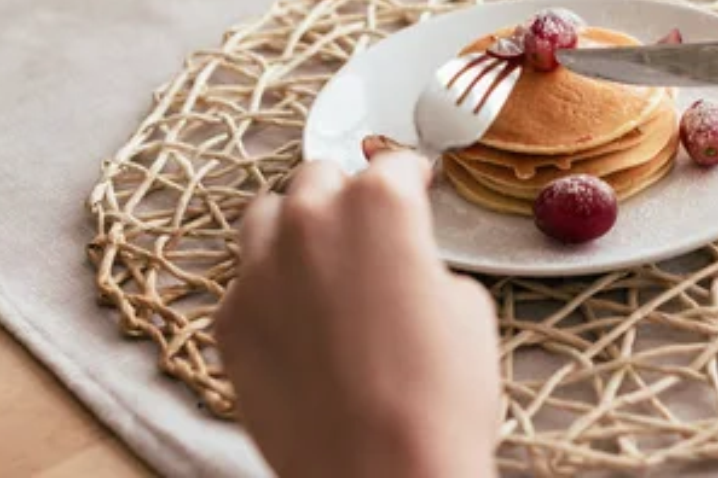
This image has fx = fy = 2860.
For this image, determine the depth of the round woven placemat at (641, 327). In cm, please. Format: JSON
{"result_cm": 107.1}
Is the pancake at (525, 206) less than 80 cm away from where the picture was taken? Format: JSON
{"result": false}
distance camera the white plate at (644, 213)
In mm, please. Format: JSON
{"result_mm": 1111}
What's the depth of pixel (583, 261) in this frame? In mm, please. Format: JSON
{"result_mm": 1067}
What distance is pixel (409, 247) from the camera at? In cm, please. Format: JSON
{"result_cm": 98.4}
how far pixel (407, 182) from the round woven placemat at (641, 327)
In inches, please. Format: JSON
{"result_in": 4.7}
